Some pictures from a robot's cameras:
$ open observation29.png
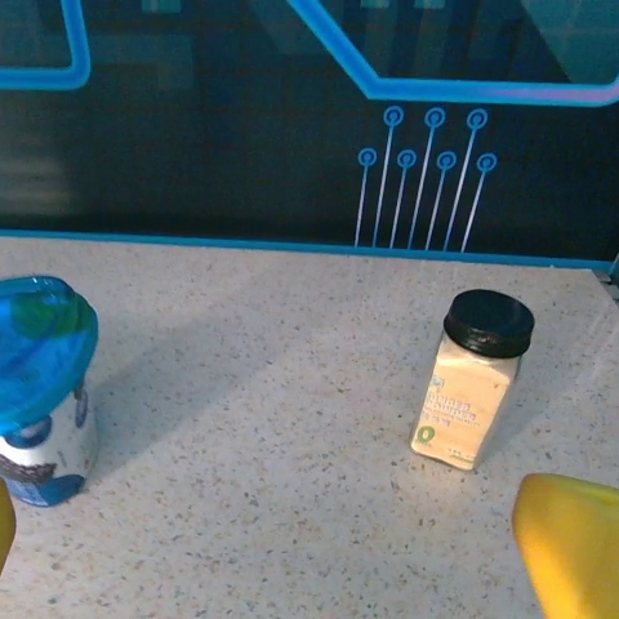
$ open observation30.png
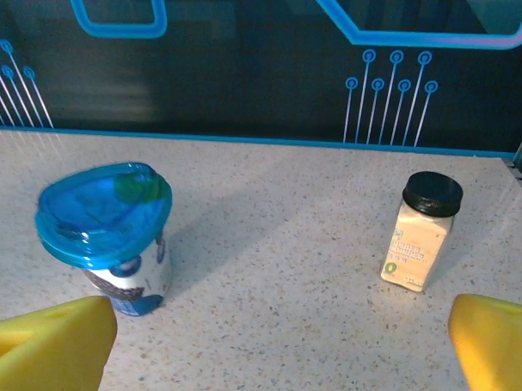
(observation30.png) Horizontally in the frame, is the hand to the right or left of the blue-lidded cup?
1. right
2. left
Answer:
1
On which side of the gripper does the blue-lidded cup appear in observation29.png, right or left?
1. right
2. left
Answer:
2
